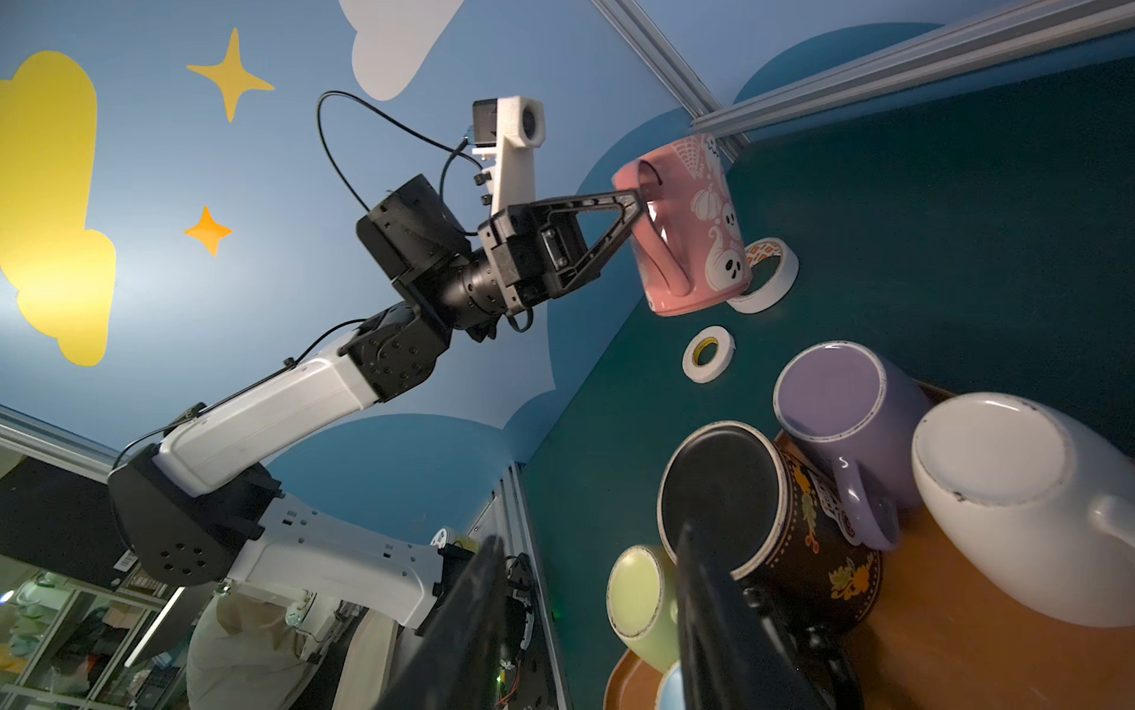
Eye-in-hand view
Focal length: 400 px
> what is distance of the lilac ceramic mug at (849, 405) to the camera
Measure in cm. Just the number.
25.9
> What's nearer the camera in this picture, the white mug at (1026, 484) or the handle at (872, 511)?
white mug
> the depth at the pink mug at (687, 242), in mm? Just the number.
282
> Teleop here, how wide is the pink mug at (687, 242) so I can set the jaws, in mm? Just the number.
77
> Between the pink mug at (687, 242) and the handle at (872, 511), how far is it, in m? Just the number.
0.197
